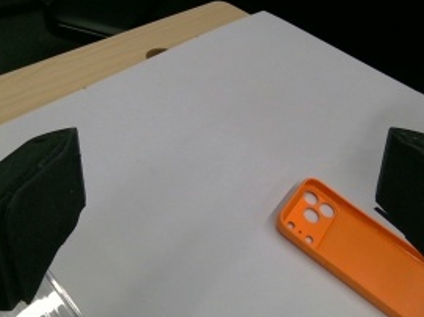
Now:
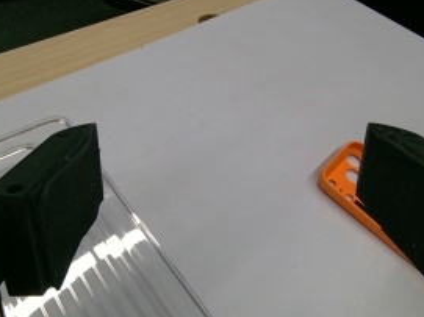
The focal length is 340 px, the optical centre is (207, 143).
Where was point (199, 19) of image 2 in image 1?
[147, 54]
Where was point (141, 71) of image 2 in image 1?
[85, 115]
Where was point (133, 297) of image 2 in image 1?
out of view
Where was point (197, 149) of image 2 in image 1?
[148, 199]
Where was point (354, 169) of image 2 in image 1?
[312, 207]
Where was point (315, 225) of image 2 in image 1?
[276, 274]
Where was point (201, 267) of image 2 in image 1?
out of view
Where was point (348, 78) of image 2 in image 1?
[299, 110]
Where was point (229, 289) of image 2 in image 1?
out of view
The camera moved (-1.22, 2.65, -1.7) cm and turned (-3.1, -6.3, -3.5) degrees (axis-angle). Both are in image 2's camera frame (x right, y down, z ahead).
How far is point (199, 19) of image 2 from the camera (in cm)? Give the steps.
Same point in image 1: (147, 54)
Lens distortion: small
Corrected for the turn = (147, 54) rotated by (3.1, 6.3, 3.5) degrees = (190, 33)
Disparity in y = 33 - 19 = 14 px
Pixels from centre = 33 - 143 = -110 px
Depth = (focal length × move down - pixels from centre × move ahead) / disparity = (340 × 2.65 - (-110) × (-1.7)) / 14 = (901 - 187) / 14 = 714 / 14 = 51.0 cm
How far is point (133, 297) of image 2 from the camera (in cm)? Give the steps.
Same point in image 1: out of view, so can't triangulate
Depth ≈ 23.7 cm
